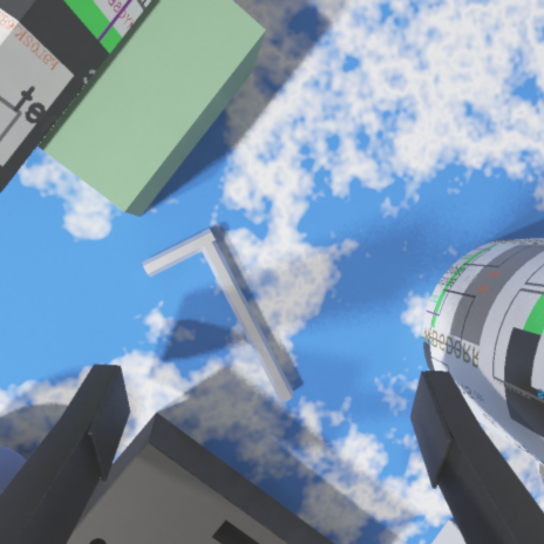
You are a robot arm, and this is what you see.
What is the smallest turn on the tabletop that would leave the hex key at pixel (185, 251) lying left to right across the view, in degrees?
63
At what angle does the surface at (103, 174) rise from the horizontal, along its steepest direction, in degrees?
0
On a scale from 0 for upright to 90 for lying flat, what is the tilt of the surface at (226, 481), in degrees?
0
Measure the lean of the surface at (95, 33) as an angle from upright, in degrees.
30
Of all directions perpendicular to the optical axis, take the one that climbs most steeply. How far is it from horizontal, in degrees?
10
